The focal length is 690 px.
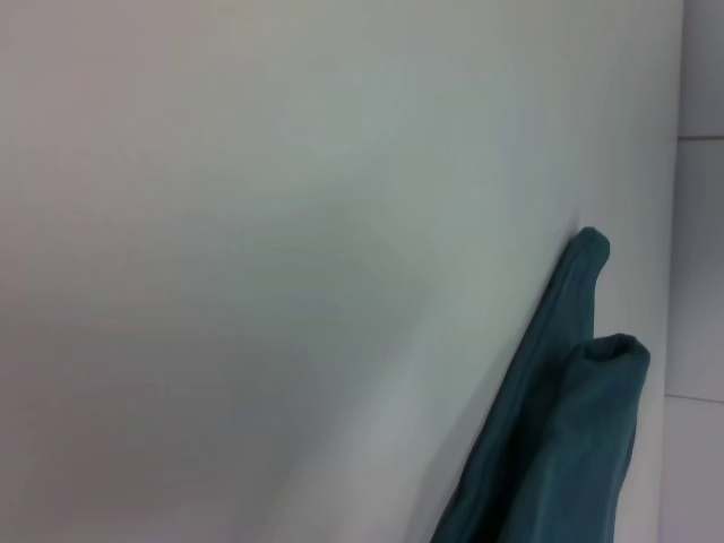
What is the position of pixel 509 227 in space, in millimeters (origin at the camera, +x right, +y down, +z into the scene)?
(57, -18, 254)

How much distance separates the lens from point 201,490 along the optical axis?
0.354 ft

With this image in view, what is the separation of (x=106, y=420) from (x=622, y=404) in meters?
0.24

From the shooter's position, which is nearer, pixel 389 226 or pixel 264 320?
pixel 264 320

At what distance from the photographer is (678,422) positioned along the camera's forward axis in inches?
41.49

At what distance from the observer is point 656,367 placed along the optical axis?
2.883 ft

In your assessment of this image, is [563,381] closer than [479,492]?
No

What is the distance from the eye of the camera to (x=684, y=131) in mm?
894

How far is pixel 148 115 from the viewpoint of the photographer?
0.307ft

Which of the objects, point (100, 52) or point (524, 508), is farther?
point (524, 508)

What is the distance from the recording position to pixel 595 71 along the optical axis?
1.273 ft

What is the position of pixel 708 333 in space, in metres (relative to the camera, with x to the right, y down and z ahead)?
(0.495, 0.079, 0.972)

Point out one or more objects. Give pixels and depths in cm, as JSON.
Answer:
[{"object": "shirt", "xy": [554, 442], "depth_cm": 26.1}]

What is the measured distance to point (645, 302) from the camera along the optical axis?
2.318 ft

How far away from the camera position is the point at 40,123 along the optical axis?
8.2 centimetres

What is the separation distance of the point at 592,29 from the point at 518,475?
0.794 feet

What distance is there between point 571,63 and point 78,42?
11.49 inches

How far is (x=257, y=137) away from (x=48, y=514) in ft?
0.21
